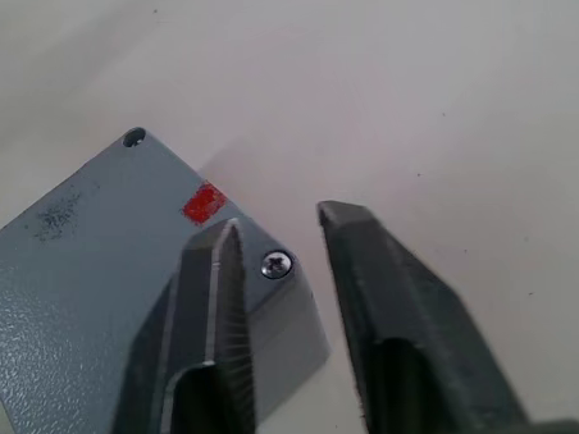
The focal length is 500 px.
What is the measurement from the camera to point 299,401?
0.474 ft

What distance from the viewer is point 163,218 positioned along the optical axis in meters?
0.133

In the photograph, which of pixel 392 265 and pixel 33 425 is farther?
pixel 33 425

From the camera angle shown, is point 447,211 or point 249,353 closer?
point 249,353

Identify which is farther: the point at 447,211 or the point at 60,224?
the point at 447,211

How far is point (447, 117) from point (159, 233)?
0.428ft

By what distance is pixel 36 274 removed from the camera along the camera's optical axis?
0.128 m

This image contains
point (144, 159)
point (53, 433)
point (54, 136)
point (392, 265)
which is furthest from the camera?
point (54, 136)

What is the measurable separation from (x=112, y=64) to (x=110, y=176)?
139 mm

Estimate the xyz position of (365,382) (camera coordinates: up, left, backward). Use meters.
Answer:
(-0.022, -0.010, -0.068)

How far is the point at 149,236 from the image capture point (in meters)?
0.124

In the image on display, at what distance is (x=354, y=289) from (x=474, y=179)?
0.125m

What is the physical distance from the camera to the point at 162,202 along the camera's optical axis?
0.450ft

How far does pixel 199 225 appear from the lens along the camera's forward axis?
0.123 m

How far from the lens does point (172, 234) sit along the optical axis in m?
0.123

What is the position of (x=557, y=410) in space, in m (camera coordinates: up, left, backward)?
(-0.050, -0.069, -0.136)

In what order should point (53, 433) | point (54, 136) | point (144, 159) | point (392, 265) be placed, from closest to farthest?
1. point (392, 265)
2. point (53, 433)
3. point (144, 159)
4. point (54, 136)

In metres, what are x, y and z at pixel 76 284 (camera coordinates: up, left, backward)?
(-0.017, 0.054, -0.123)

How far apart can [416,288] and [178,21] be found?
0.827 feet

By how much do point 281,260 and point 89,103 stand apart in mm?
175

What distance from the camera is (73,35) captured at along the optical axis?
0.281 metres

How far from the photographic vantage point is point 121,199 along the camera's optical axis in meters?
0.140
